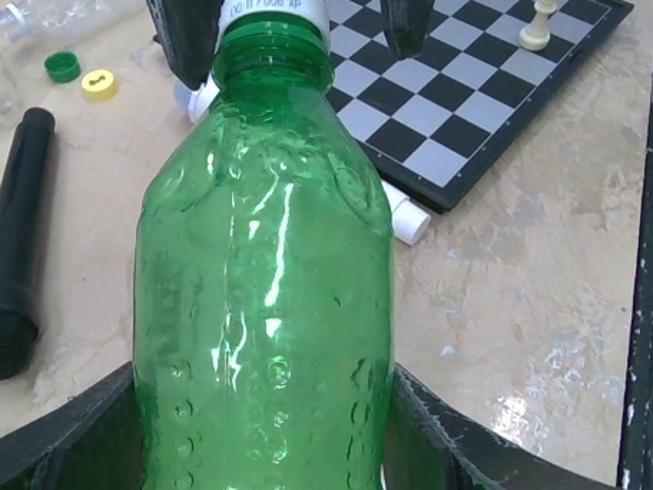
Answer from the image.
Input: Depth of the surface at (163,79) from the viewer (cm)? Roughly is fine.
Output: 51
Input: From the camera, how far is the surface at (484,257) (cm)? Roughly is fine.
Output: 40
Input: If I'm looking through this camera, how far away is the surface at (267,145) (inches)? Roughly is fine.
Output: 5
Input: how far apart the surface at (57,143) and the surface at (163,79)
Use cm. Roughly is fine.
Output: 11
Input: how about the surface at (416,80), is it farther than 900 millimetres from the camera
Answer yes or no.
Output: No
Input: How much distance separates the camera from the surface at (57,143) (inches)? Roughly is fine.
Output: 18
